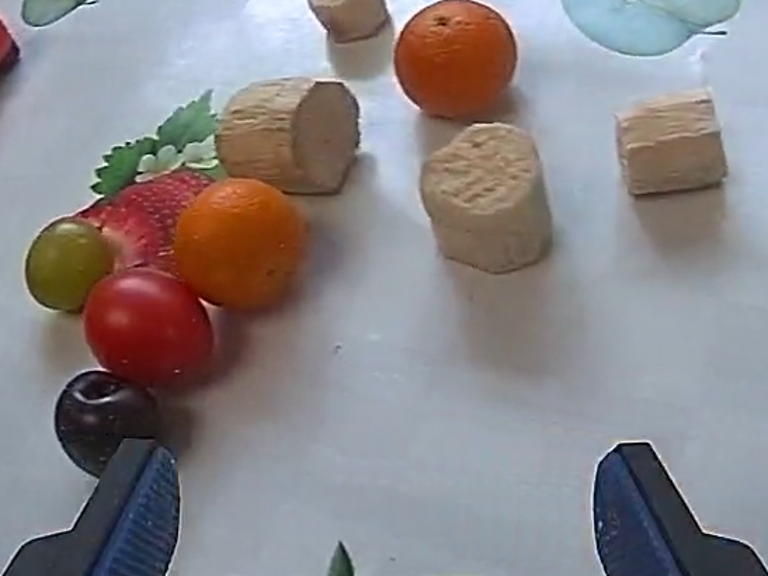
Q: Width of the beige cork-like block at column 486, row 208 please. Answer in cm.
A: 2.9 cm
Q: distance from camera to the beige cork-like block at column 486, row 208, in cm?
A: 19.9 cm
